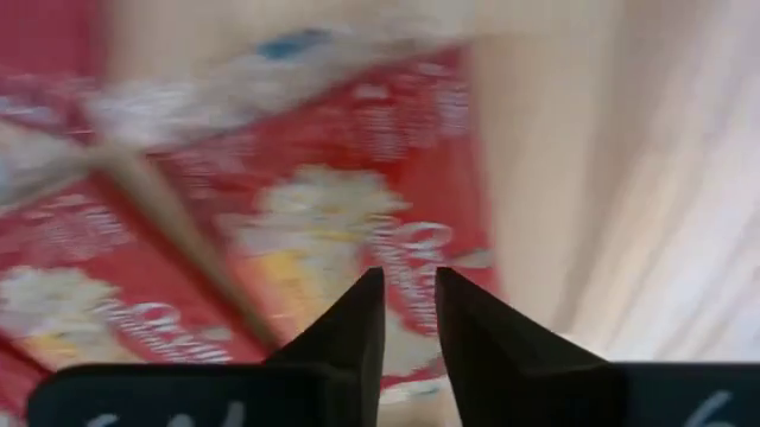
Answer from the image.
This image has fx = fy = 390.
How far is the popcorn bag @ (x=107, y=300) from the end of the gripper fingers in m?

~0.13 meters

